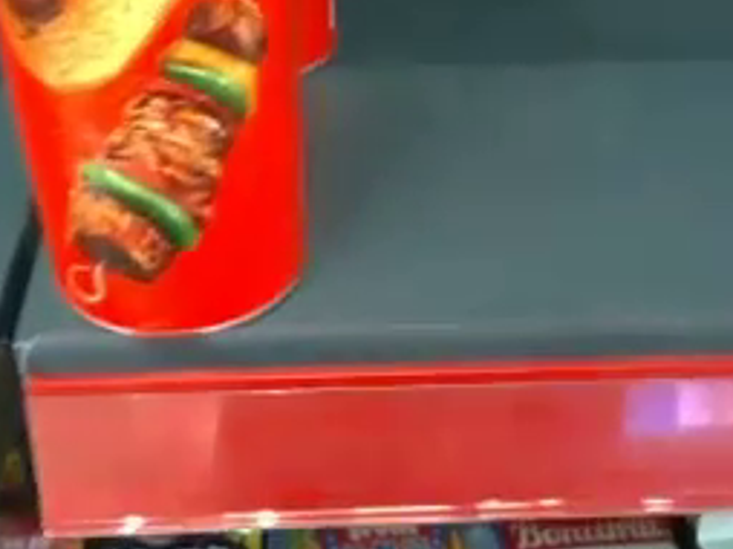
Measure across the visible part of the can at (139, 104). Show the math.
Real size ≈ 6.0 cm
Edges: (14, 110), (299, 97)
Size in pixels = √((299 - 14)² + (110 - 97)²) = 285 px
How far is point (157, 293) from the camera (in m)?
0.22
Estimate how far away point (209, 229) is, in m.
0.21
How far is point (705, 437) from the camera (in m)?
0.23
